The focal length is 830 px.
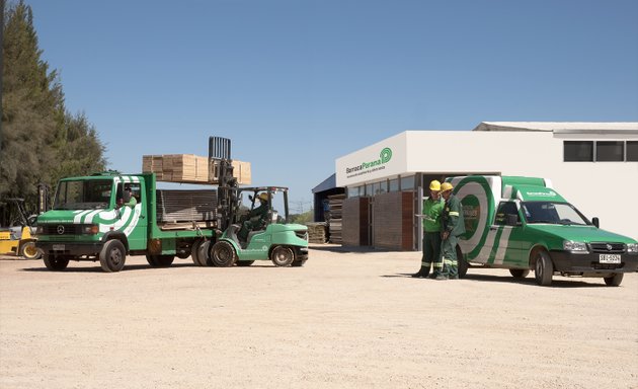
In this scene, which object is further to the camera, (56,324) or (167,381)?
(56,324)

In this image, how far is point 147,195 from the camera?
22312 millimetres

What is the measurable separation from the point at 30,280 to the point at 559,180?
22876 millimetres

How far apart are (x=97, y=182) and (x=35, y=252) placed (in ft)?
30.3

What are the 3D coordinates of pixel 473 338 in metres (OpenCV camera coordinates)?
(1.72, 1.60, 9.27)

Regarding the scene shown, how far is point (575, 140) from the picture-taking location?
3522 cm

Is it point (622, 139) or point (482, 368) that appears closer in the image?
point (482, 368)

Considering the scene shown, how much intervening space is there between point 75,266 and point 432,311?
15.4 m

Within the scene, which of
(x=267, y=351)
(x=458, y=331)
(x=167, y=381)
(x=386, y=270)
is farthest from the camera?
(x=386, y=270)

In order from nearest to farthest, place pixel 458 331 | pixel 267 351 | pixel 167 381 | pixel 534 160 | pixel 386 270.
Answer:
pixel 167 381 < pixel 267 351 < pixel 458 331 < pixel 386 270 < pixel 534 160

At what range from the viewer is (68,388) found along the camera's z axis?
21.4 ft

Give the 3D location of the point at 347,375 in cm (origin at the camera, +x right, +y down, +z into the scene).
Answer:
(24, 153, 706)

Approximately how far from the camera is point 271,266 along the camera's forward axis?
23.4 metres

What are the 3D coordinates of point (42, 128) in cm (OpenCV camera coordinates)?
(-1310, -314, 3947)

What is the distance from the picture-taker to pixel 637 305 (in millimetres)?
13242

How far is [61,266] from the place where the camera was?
2238 cm

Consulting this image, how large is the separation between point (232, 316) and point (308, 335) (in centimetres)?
208

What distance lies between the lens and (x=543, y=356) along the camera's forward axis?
8164mm

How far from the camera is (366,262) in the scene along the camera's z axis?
26.6 meters

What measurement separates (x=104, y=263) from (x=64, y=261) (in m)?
2.05

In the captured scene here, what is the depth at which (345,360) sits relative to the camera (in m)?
7.80

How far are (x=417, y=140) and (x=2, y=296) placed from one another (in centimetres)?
2183
